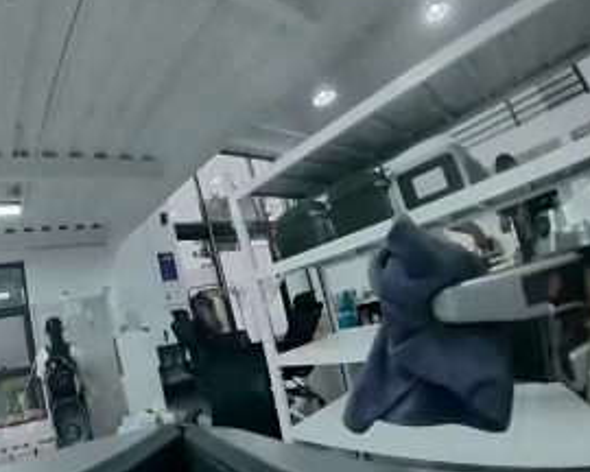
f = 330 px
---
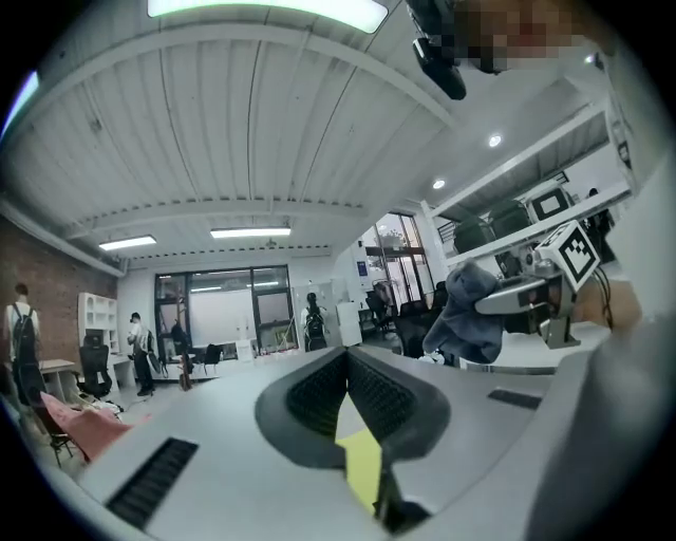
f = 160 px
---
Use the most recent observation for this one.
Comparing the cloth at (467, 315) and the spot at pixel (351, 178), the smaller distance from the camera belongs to the cloth at (467, 315).
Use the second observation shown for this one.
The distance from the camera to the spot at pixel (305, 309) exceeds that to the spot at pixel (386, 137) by 141cm.
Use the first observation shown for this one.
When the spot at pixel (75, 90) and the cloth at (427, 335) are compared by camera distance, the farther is the spot at pixel (75, 90).
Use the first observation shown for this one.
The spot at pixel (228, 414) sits 202cm from the camera.
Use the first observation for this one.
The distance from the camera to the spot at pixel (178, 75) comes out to 211cm.
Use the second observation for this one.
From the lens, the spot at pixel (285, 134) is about 123cm away.
